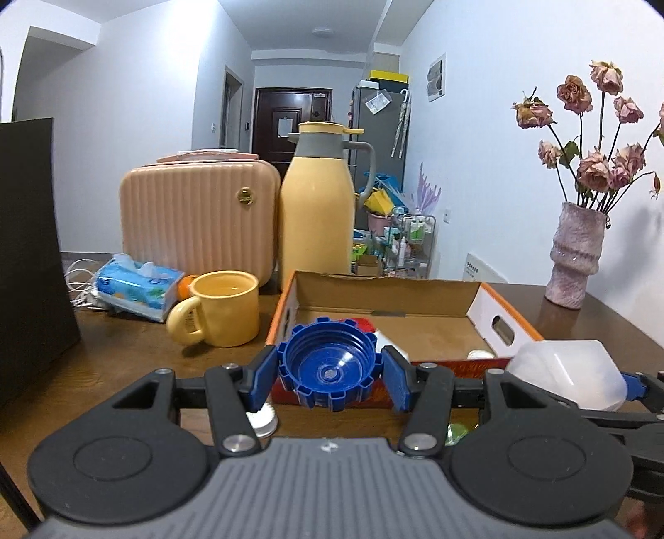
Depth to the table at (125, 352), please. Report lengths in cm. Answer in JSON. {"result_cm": 35.2}
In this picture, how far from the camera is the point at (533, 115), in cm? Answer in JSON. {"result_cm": 37.7}
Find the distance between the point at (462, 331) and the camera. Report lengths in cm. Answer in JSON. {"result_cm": 47.2}
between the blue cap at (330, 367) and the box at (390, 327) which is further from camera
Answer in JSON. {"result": "box"}
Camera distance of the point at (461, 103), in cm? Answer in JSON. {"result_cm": 159.4}
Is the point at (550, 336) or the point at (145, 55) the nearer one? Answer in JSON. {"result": "point at (550, 336)"}
